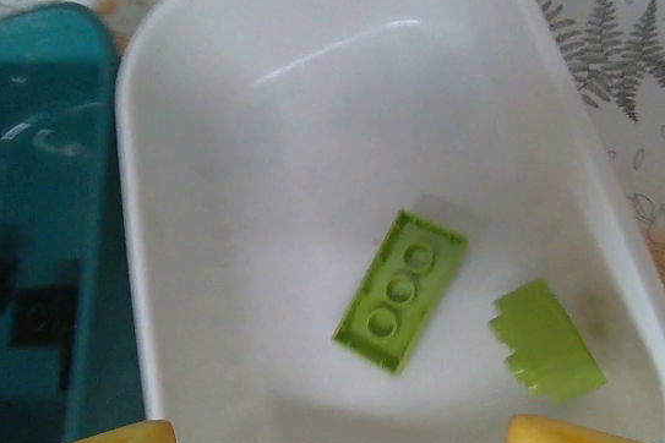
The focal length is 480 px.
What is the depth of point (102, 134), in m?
0.201
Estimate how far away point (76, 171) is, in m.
0.287
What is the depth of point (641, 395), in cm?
13.8
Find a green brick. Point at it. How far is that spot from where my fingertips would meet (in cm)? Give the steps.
Where the fingertips would meet: at (341, 442), depth ≈ 9.3 cm
Green brick: at (412, 269), depth ≈ 19.9 cm
Ahead = object depth - fingertip depth = 19.9 - 9.3 = 10.6 cm
Right of the fingertips ≈ 3.1 cm
Down from the fingertips ≈ -3.2 cm
Distance = sqrt(ahead^2 + right^2 + down^2) = sqrt(10.6^2 + 3.1^2 + (-3.2)^2) = 11.5 cm
